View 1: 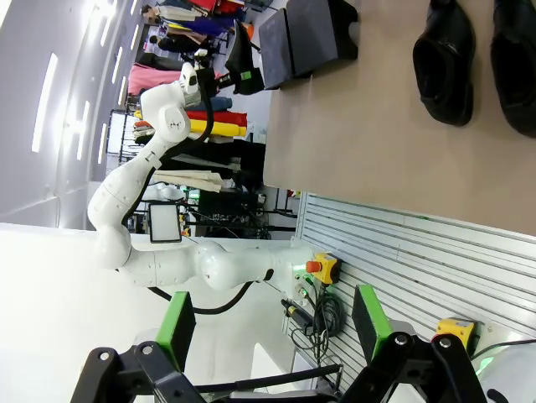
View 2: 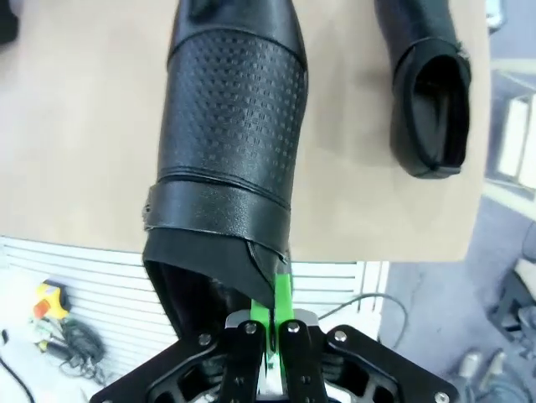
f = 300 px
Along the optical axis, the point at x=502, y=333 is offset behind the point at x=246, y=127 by 1165 millimeters.
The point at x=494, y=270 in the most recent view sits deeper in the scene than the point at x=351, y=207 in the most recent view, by 955 millimeters.
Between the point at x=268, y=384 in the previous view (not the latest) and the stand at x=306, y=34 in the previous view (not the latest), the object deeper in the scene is the stand at x=306, y=34 in the previous view (not the latest).
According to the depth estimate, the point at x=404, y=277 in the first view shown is 693 millimeters from the camera.
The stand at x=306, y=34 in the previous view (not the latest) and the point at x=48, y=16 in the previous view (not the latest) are 4264 millimeters apart.
